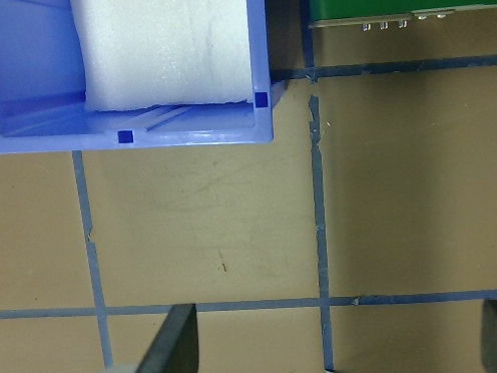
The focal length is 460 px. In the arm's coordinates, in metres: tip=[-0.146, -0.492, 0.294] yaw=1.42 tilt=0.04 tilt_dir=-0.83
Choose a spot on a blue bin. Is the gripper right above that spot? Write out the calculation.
Blue bin: pixel (30, 71)
Spot straight below the gripper: (322, 159)
Error right in the picture ≈ -0.223 m
Error up in the picture ≈ 0.091 m
Picture right, in the arm's axes = (cos(yaw), sin(yaw)) = (cos(1.42), sin(1.42)) = (0.150, 0.989)
Picture up, in the arm's axes = (-sin(yaw), cos(yaw)) = (-0.989, 0.150)
Move = error right × picture right + error up × picture up = -0.223 × (0.150, 0.989) + 0.091 × (-0.989, 0.150) = (-0.123, -0.207) m
Target = tip + move = (-0.146, -0.492) + (-0.123, -0.207) = (-0.269, -0.699) m
Length of the move = √((-0.123)² + (-0.207)²) = 0.241 m
Lined up (within 0.02 m)? 0.241 ≥ 0.02, so no
